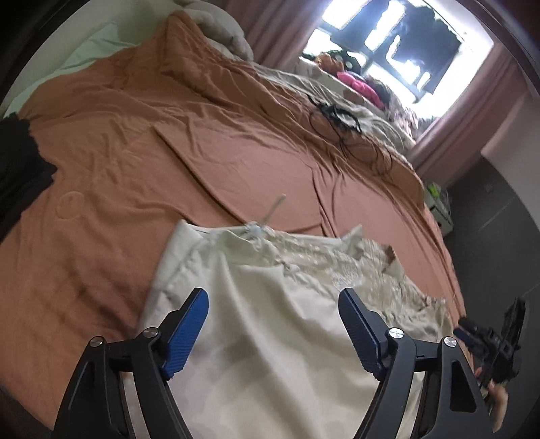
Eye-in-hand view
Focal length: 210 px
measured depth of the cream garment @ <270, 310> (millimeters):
241
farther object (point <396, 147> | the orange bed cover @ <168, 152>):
point <396, 147>
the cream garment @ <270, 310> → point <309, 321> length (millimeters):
57
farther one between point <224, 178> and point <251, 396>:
point <224, 178>
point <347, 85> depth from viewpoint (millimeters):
1276
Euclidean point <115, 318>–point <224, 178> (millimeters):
287
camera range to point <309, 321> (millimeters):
252
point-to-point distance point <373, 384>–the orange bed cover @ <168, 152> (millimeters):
531
